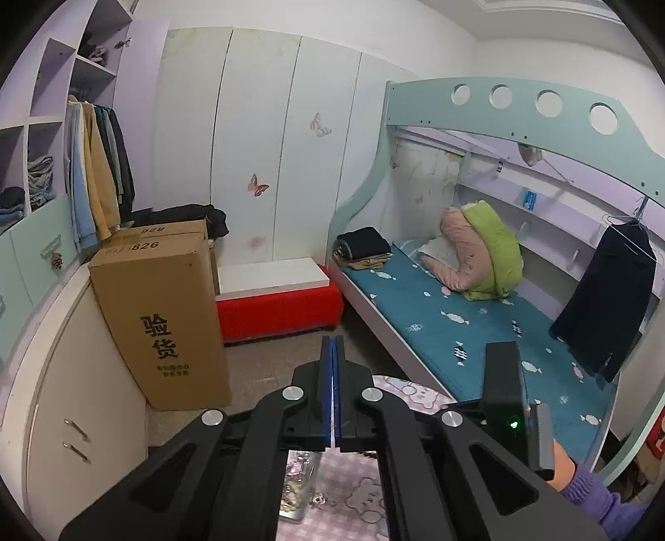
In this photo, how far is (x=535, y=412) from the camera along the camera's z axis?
0.14 m

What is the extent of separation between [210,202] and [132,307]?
32.38 inches

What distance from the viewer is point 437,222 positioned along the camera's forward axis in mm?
2098

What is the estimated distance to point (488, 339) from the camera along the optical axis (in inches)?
44.88

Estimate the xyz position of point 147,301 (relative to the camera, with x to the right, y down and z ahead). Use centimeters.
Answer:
(-63.8, 7.5, 70.8)

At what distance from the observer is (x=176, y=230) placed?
84.4cm

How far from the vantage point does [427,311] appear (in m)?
1.31

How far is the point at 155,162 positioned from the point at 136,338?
0.93 meters

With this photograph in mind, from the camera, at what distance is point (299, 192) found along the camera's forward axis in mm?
1519

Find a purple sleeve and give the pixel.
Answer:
(589,495)

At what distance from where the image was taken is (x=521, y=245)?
4.940ft

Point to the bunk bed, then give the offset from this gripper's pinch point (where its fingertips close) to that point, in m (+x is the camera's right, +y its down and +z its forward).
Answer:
(457, 324), offset (0.650, 0.204, 1.105)

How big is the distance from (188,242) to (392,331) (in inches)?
38.04

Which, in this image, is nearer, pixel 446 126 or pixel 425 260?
pixel 446 126

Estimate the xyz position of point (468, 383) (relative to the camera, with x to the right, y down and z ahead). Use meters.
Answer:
(0.546, 0.425, 0.885)

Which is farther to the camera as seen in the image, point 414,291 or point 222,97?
point 414,291

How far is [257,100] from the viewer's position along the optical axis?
1.12 meters

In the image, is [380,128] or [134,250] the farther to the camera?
[380,128]

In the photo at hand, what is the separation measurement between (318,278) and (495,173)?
5.374 feet

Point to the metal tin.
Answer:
(296, 514)
